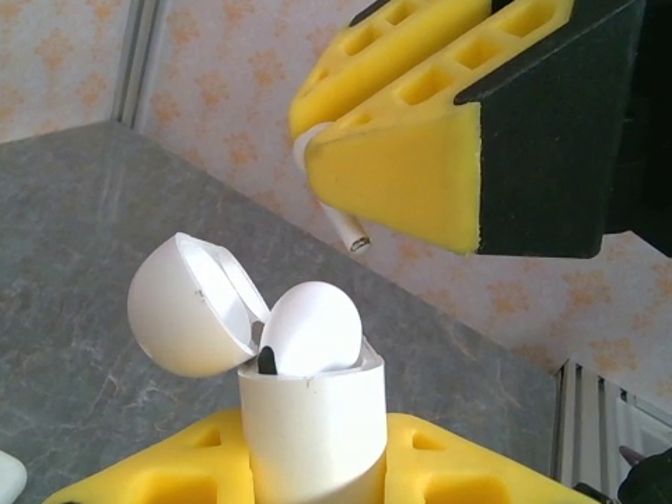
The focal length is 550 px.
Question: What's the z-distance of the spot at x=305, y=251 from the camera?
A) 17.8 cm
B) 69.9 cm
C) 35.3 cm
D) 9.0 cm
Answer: B)

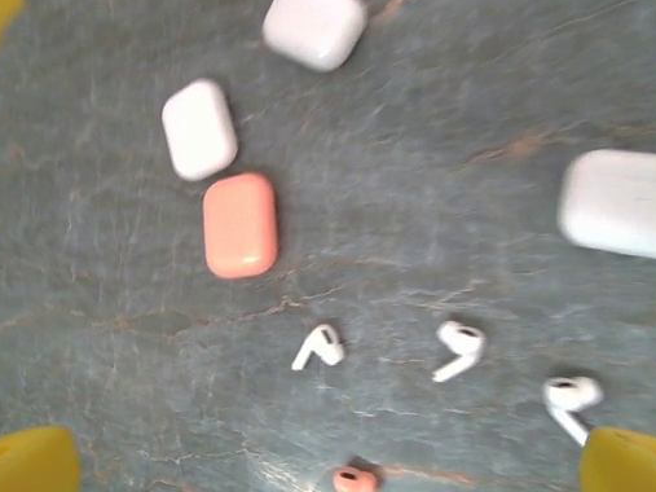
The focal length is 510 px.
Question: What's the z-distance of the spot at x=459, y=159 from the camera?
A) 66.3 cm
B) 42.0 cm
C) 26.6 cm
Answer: C)

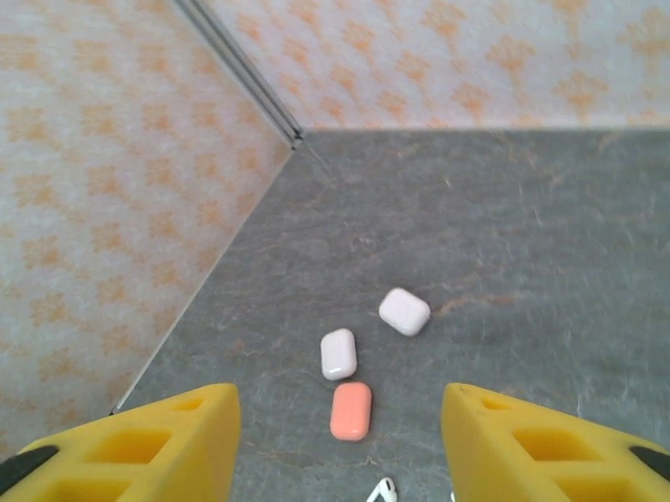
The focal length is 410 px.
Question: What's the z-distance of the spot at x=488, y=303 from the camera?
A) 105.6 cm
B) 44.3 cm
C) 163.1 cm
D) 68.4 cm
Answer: B)

